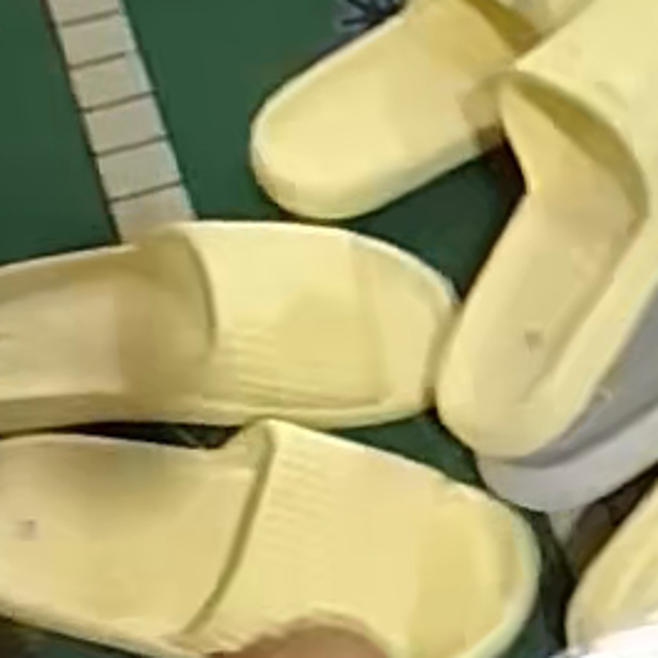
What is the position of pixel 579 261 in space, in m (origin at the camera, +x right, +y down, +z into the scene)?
(0.112, -0.030, 0.665)

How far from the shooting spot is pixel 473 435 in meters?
0.65

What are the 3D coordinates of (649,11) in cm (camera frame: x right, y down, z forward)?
(14.2, -14.1, 65.4)

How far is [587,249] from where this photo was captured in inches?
26.22

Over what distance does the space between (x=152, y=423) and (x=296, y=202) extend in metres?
0.15

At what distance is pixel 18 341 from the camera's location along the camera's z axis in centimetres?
72.1

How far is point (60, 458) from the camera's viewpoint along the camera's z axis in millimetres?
689

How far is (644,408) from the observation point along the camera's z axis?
2.117ft

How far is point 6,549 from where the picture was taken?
2.216 feet

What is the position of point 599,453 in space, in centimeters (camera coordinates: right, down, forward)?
(11.7, 5.3, 64.6)

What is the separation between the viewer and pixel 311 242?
722mm

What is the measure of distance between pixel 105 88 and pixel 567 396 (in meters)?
0.33

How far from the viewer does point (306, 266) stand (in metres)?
0.72

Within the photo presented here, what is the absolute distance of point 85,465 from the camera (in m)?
0.69

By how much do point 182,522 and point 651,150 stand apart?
25.9 cm
